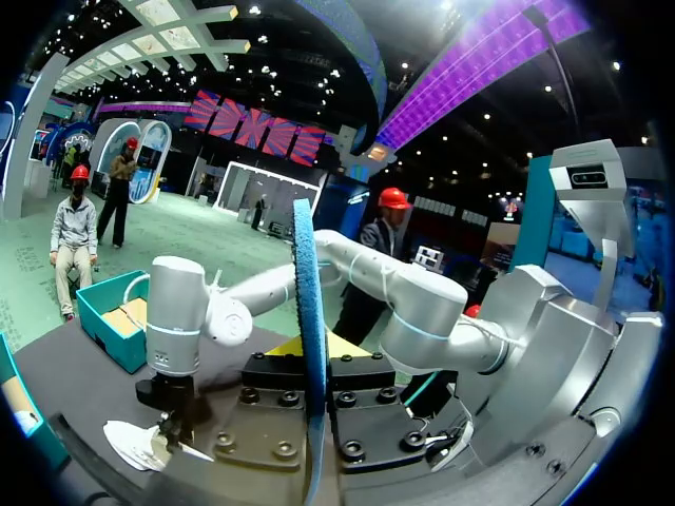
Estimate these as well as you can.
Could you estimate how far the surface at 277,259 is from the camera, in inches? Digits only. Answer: 200.8
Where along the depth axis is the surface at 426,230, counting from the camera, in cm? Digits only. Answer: 624.2
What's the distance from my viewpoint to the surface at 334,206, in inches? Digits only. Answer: 271.6
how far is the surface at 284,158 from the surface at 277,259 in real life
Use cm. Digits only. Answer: 377.9
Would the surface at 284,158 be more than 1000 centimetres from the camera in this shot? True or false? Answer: false
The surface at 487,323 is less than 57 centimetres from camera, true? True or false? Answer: true
